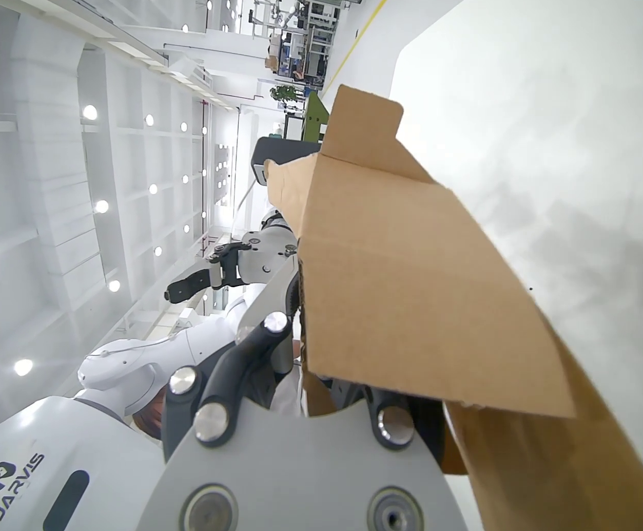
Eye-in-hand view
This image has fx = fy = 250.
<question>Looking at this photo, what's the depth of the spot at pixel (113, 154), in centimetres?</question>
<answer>Approximately 370.0 cm.</answer>
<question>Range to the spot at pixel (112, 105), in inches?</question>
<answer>Its depth is about 140.9 in.</answer>
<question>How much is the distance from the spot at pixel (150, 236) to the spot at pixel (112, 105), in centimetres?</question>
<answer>About 239.8 cm.</answer>
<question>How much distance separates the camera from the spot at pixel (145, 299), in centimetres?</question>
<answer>476.0 cm.</answer>
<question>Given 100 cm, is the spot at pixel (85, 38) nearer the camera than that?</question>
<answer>no</answer>
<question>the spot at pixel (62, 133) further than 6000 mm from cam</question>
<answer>no</answer>
